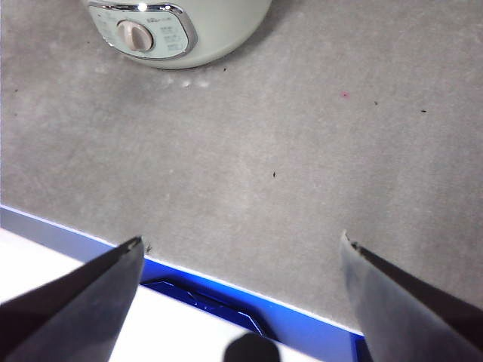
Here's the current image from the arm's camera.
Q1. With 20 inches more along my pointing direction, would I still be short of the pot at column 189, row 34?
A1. No

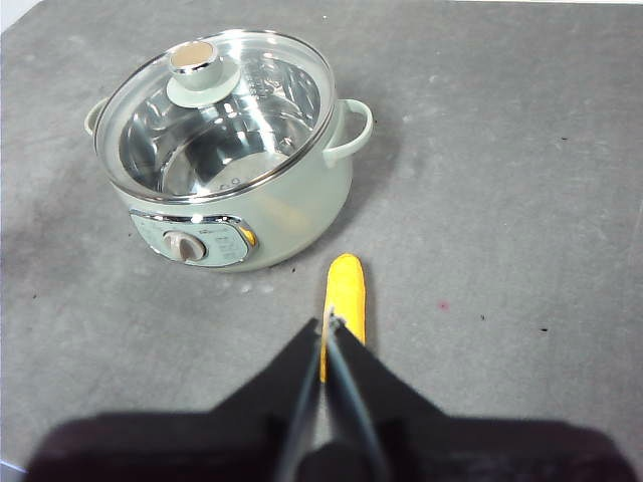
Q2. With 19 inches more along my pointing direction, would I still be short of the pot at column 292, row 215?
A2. No

